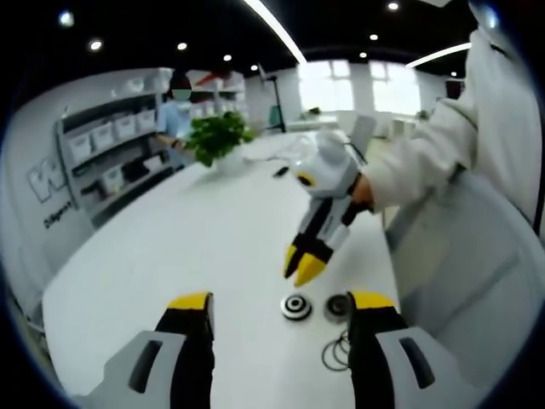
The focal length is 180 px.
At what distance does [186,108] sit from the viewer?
1.443m

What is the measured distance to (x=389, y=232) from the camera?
0.333 meters

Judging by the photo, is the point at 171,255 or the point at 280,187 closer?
the point at 171,255

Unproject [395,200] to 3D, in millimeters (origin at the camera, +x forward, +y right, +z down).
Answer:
(234, 181, -14)

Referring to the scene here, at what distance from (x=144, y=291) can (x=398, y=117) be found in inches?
216.75

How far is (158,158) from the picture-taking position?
215.6 cm

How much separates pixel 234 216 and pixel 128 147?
98.75 inches

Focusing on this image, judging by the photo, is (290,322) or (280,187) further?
(280,187)

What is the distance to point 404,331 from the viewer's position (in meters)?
0.051

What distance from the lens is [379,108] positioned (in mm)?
3649

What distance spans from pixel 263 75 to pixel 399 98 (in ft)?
13.002

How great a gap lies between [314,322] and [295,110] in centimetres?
496.4

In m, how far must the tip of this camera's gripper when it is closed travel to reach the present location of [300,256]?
0.143

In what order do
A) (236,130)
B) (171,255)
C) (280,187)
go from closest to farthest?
(171,255)
(280,187)
(236,130)

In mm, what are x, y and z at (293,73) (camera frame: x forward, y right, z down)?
(3842, 441, -3632)

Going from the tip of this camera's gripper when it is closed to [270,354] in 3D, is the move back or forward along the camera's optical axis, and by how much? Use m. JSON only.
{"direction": "forward", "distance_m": 0.063}

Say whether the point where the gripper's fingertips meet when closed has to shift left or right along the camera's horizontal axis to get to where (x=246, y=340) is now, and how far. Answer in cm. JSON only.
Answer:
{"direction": "left", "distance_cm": 4.5}

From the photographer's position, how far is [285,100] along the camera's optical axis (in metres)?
4.226

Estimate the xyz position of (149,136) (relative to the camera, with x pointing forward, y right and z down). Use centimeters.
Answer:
(204.8, -189.3, -108.4)

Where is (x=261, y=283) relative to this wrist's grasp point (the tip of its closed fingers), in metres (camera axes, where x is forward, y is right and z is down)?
(0.172, -0.030, 0.065)

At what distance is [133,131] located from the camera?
148.3 cm

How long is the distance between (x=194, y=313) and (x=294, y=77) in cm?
525.5

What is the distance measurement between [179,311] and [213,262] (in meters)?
0.291

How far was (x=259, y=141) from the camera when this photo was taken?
163.3cm

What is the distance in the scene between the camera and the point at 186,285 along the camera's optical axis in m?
0.298

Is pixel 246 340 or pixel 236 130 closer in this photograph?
pixel 246 340

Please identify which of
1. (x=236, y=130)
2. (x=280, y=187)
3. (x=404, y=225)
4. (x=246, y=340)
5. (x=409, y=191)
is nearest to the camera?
(x=246, y=340)
